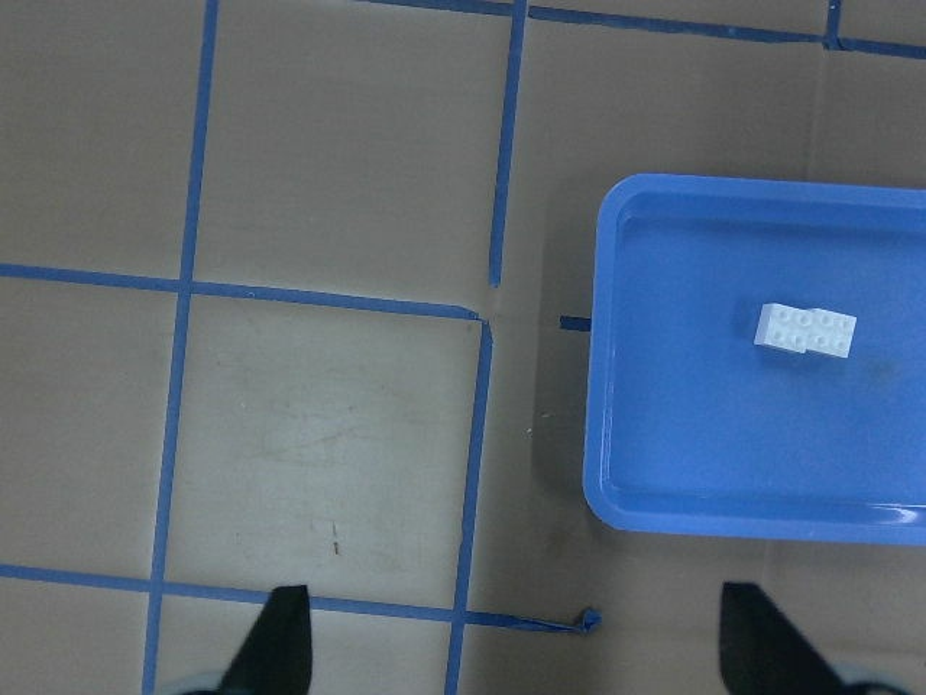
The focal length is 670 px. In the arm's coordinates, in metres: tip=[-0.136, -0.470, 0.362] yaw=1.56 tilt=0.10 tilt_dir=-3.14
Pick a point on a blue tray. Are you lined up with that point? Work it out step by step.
Blue tray: at (721, 435)
Going straight down, the gripper lands at: (484, 419)
Gap right in the picture ~ 0.186 m
Gap up in the picture ~ -0.014 m
Picture right, in the arm's axes = (cos(yaw), sin(yaw)) = (cos(1.56), sin(1.56)) = (0.011, 1.000)
Picture up, in the arm's axes = (-sin(yaw), cos(yaw)) = (-1.000, 0.011)
Move = gap right * picture right + gap up * picture up = 0.186 * (0.011, 1.000) + (-0.014) * (-1.000, 0.011) = (0.016, 0.186) m
Goal = tip + move = (-0.136, -0.470) + (0.016, 0.186) = (-0.120, -0.284) m
Length of the move = sqrt(0.016**2 + 0.186**2) = 0.187 m
Lined up (within 0.02 m)? 0.187 >= 0.02, so no
